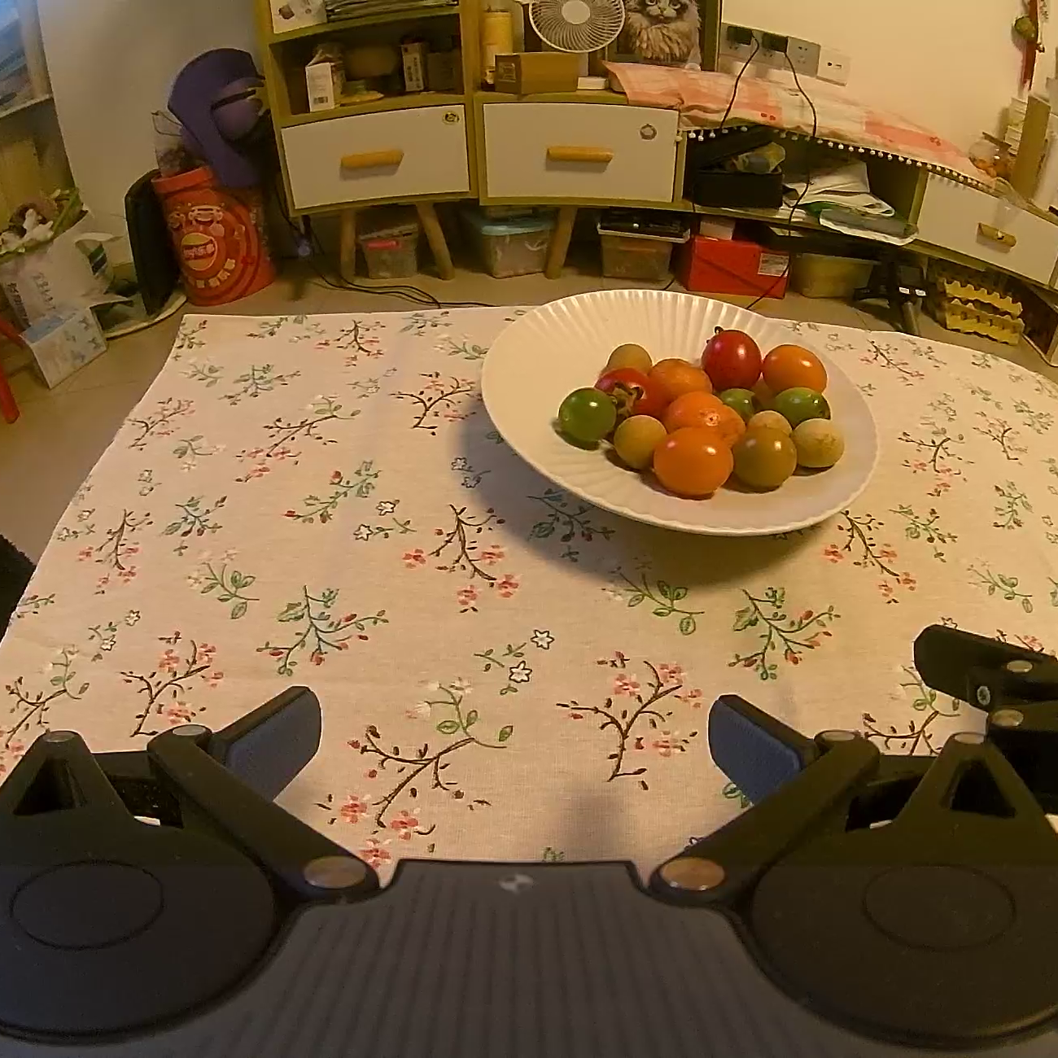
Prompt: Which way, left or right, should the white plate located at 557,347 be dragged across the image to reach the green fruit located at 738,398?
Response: right

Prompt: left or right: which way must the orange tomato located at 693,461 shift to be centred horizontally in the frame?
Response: left

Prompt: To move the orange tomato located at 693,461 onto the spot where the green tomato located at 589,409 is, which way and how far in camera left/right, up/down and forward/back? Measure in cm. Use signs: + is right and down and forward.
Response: [-4.3, -2.8, 2.5]

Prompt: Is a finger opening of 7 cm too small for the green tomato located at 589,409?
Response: No

